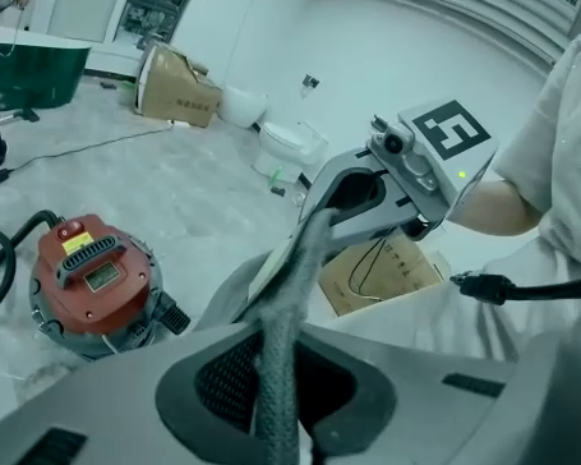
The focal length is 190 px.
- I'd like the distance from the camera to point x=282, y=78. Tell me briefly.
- Estimated at 2.40 m.
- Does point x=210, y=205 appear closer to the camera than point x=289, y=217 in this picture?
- Yes.
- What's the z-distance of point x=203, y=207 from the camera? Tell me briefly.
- About 1.12 m.
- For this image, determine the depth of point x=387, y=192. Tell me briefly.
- 0.16 m.
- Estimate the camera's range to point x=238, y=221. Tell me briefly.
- Roughly 1.23 m.
